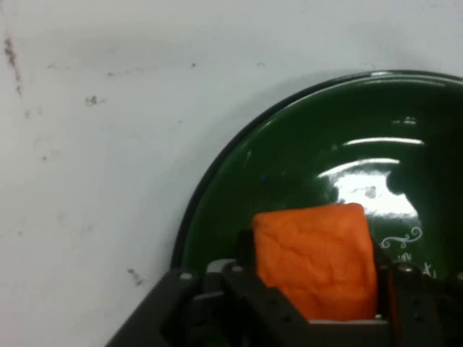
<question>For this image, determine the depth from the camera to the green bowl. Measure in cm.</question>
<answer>23.8 centimetres</answer>
